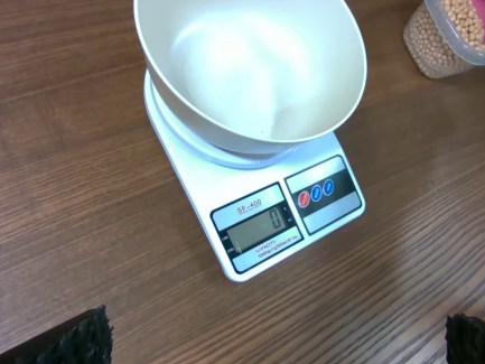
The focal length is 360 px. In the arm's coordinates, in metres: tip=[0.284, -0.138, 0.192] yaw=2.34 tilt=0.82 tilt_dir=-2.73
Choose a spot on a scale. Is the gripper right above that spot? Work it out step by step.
Scale: at (272, 201)
Going straight down, the gripper lands at: (193, 319)
Gap right in the picture: about 0.056 m
Gap up in the picture: about 0.096 m
Picture right, in the arm's axes = (cos(yaw), sin(yaw)) = (cos(2.34), sin(2.34)) = (-0.696, 0.718)
Picture up, in the arm's axes = (-sin(yaw), cos(yaw)) = (-0.718, -0.696)
Move = gap right * picture right + gap up * picture up = 0.056 * (-0.696, 0.718) + 0.096 * (-0.718, -0.696) = (-0.108, -0.027) m
Goal = tip + move = (0.284, -0.138) + (-0.108, -0.027) = (0.176, -0.165) m
Length of the move = sqrt((-0.108)^2 + (-0.027)^2) = 0.111 m
Lined up (within 0.02 m)? 0.111 >= 0.02, so no
